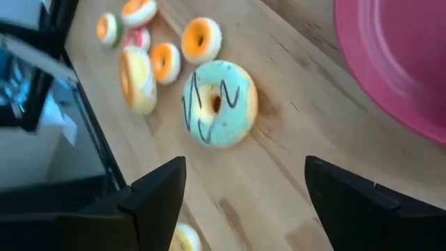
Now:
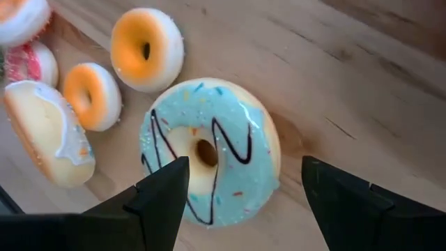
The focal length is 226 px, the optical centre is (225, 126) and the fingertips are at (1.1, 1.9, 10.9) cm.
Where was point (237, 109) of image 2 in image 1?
[235, 77]
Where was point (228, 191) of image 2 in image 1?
[220, 122]
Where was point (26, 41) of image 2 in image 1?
[139, 26]
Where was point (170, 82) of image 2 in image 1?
[208, 61]
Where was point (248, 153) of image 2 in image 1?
[234, 102]
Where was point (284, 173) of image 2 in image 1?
[257, 126]
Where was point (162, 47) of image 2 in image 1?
[209, 40]
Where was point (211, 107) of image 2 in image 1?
[223, 74]
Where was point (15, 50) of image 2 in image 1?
[132, 30]
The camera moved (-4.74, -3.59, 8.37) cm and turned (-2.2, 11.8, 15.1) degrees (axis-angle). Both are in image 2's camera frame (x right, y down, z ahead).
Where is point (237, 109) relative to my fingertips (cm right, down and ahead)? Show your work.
In image 1: (235, 77)
Lens distortion: small
Without the rotation = (235, 77) rotated by (2.2, -11.8, -15.1) degrees = (174, 72)
Disparity in x = 174 - 237 = -63 px
Pixels from centre = 174 - 225 = -51 px
Depth = (focal length * move right - pixels from centre * move ahead) / disparity = (226 * (-4.74) - (-51) * 8.37) / (-63) = (-1071.24 - (-426.87)) / (-63) = -644.37 / (-63) = 10.2 cm
Right of the camera = (x - centre x) * depth / focal length = (237 - 225) * 10.2 / 226 = 0.5 cm
Down from the camera = (y - centre y) * depth / focal length = (109 - 126) * 10.2 / 226 = -0.8 cm
From the fingertips = (right, down, depth) - fingertips = (0.5, -0.8, 10.2) - (1.1, 1.9, 10.9) = (-0.6, -2.7, -0.7) cm
Is that point where the fingertips would close? no
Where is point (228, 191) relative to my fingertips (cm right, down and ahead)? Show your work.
In image 1: (220, 122)
Lens distortion: small
Without the rotation = (220, 122) rotated by (2.2, -11.8, -15.1) degrees = (171, 121)
Disparity in y = 121 - 191 = -70 px
Pixels from centre = 121 - 126 = -5 px
Depth = (focal length * move down - pixels from centre * move ahead) / disparity = (226 * (-3.59) - (-5) * 8.37) / (-70) = (-811.34 - (-41.85)) / (-70) = -769.49 / (-70) = 11.0 cm
Right of the camera = (x - centre x) * depth / focal length = (228 - 225) * 11.0 / 226 = 0.1 cm
Down from the camera = (y - centre y) * depth / focal length = (191 - 126) * 11.0 / 226 = 3.2 cm
From the fingertips = (right, down, depth) - fingertips = (0.1, 3.2, 11.0) - (1.1, 1.9, 10.9) = (-1.0, 1.3, 0.1) cm
Is that point where the fingertips would close? maybe
